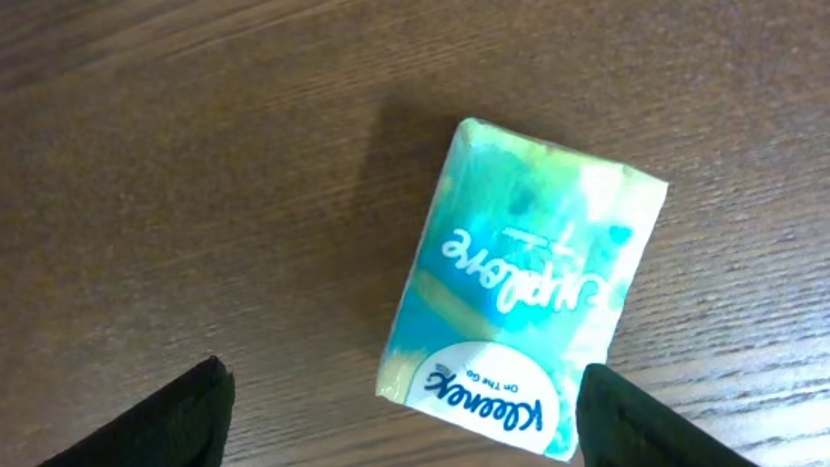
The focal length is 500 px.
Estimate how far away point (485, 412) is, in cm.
12.0
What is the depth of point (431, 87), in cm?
14.7
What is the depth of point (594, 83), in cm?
14.3
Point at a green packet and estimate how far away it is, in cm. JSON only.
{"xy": [543, 209], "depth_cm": 11.7}
